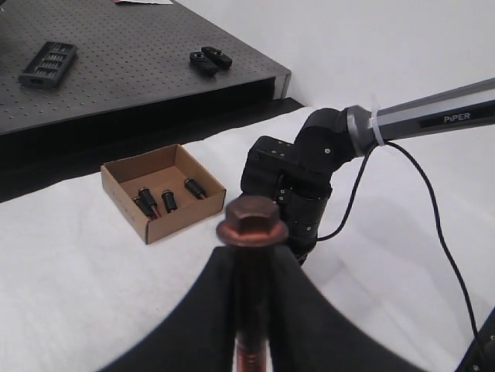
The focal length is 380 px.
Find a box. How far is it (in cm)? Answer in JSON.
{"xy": [162, 170], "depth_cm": 72.8}
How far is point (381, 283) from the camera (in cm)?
61.1
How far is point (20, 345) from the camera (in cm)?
44.4
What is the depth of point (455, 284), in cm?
63.7
